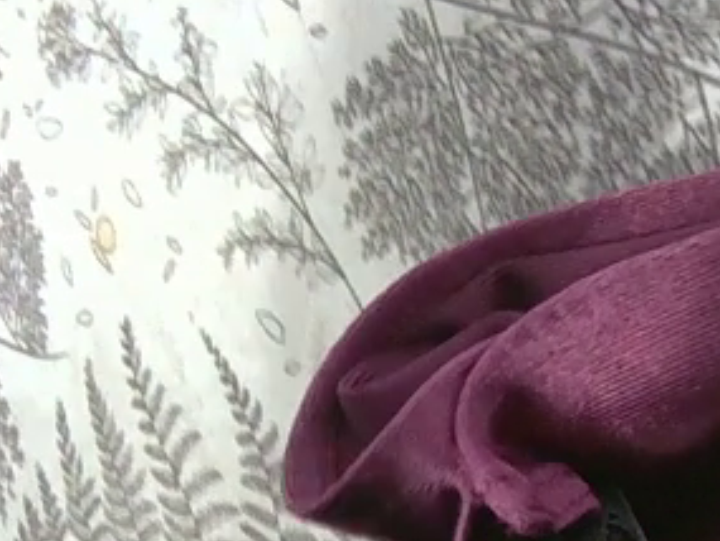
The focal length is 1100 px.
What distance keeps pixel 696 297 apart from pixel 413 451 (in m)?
0.035

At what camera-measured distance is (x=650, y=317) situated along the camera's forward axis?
0.366 ft

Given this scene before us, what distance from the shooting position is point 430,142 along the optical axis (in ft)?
0.576

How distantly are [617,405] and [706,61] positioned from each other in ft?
0.167

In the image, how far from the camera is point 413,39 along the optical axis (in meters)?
0.178

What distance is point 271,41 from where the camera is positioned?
0.205 metres

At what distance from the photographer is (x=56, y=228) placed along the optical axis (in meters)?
0.266

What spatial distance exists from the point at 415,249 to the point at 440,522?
0.218 feet

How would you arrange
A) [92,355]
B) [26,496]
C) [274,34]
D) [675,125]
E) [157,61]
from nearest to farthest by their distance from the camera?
[675,125]
[274,34]
[157,61]
[92,355]
[26,496]

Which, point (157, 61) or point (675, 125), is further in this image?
point (157, 61)

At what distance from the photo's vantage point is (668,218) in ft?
0.410

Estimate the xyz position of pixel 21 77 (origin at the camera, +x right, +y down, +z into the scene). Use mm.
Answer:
(-75, -43, 274)

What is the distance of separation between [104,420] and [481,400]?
15.5 cm

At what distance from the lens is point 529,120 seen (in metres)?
0.160

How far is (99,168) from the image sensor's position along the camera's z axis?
251 mm

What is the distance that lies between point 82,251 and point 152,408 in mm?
41

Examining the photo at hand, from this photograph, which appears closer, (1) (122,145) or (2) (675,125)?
(2) (675,125)

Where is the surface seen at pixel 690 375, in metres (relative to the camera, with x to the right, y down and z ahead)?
(0.035, 0.011, 0.112)

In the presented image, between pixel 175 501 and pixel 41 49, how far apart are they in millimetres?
106

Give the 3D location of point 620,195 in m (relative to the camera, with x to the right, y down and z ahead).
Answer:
(0.031, -0.009, 0.129)

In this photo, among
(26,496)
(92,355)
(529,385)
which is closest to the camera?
(529,385)

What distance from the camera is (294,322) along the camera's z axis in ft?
0.667

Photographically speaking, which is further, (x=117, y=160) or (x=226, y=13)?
(x=117, y=160)
